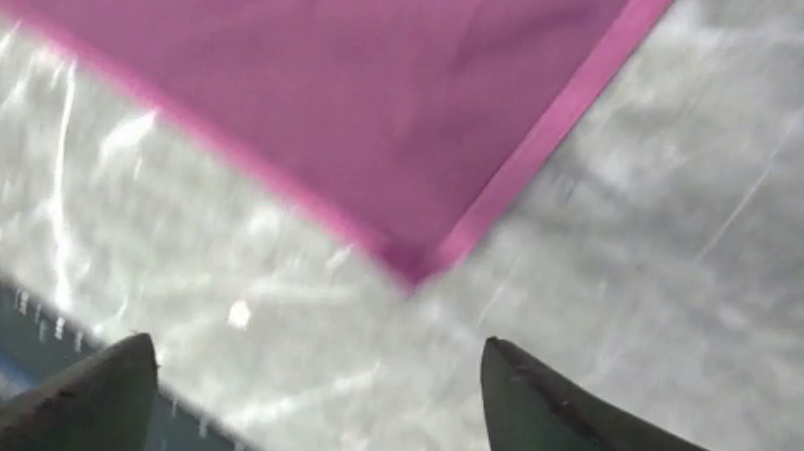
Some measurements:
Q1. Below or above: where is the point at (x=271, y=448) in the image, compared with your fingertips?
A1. below

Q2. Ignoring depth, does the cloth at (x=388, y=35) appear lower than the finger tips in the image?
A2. no

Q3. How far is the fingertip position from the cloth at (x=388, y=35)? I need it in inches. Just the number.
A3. 3.6

